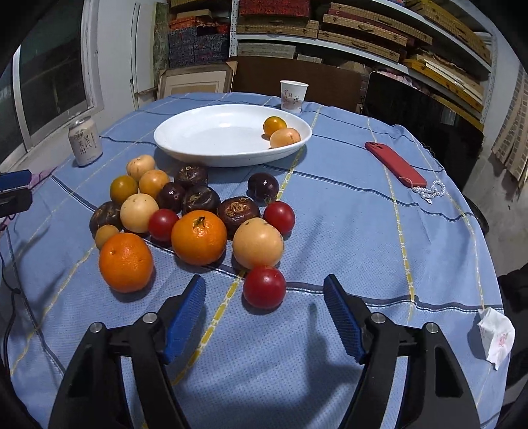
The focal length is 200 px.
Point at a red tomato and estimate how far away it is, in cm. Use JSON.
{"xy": [265, 286], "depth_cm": 13.0}
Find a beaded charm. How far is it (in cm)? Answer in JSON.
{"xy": [432, 191], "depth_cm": 27.6}
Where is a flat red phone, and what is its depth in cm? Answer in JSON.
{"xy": [395, 163], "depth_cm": 31.9}
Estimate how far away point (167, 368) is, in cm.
10.1
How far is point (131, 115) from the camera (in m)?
0.429
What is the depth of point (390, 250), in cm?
18.5
